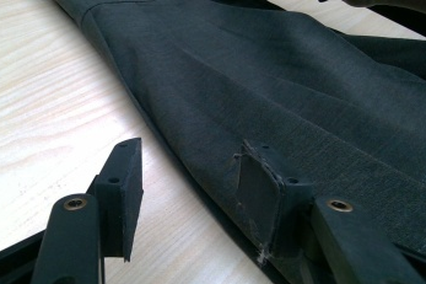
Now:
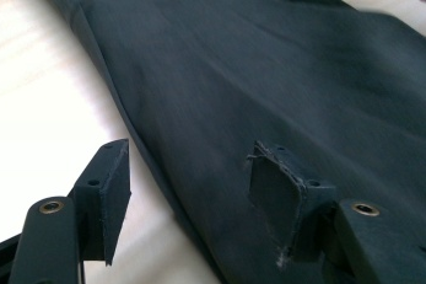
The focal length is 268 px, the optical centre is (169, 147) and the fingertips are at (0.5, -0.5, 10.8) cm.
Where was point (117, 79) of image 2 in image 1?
[119, 61]
